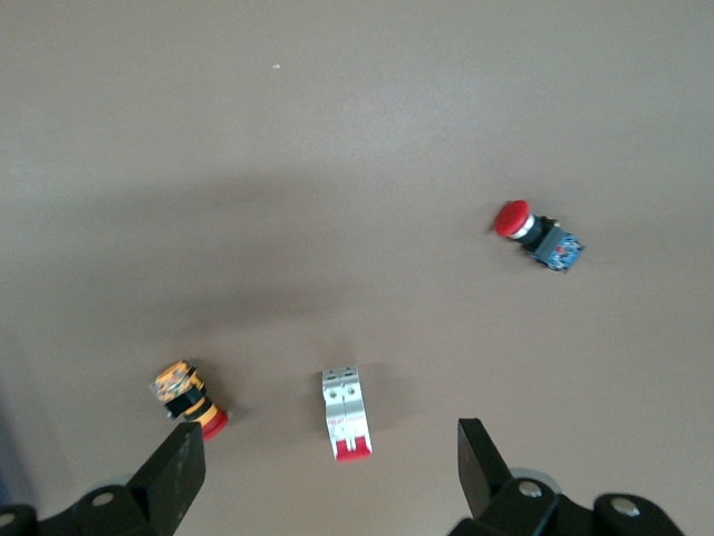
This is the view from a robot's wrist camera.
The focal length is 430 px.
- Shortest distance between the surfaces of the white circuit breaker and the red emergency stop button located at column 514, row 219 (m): 0.19
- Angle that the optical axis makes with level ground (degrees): 75
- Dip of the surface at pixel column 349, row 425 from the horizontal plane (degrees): 9
